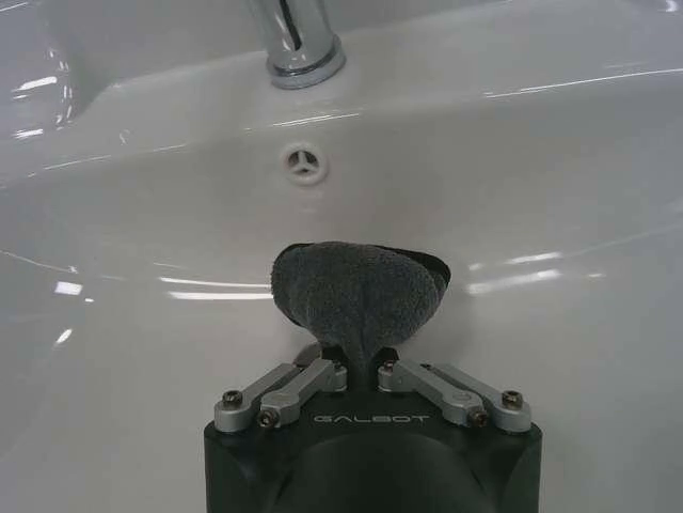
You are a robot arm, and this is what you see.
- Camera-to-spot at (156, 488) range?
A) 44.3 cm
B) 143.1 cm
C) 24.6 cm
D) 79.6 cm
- C)
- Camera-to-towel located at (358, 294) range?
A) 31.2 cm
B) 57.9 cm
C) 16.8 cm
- C)
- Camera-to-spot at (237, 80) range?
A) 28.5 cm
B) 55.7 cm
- A)
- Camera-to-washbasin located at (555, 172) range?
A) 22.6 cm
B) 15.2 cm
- A)
